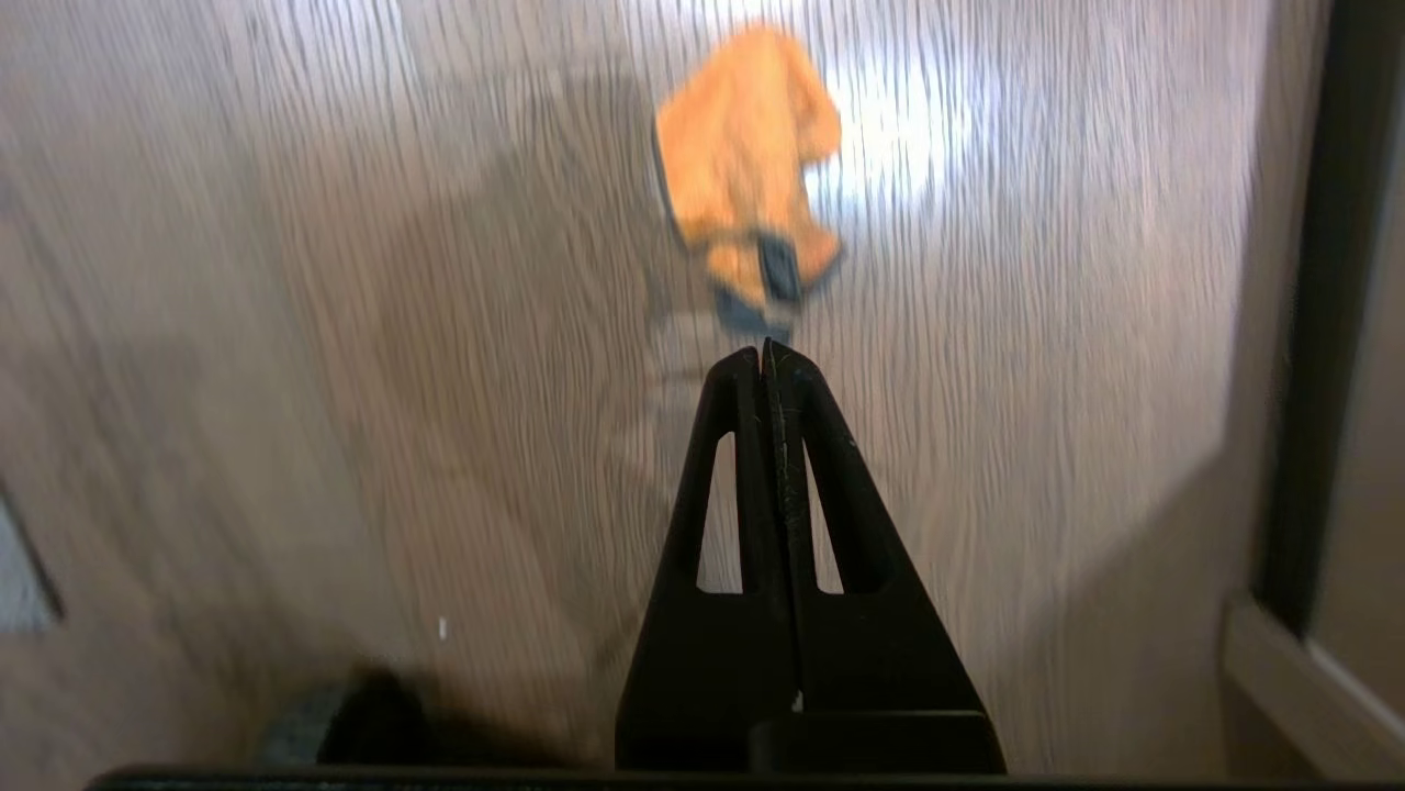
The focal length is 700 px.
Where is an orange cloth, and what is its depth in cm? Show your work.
Location: (749, 122)
Endpoints: (706, 63), (811, 282)
Size in the image = √((811 − 706)² + (282 − 63)²) = 243 px
Real size ≈ 13.9 cm
Distance = focal length × real size / size in the image = 700 × 13.9 / 243 = 40.0 cm
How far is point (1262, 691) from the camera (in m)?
0.461
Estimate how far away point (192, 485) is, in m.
0.514
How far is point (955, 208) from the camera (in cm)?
42.3
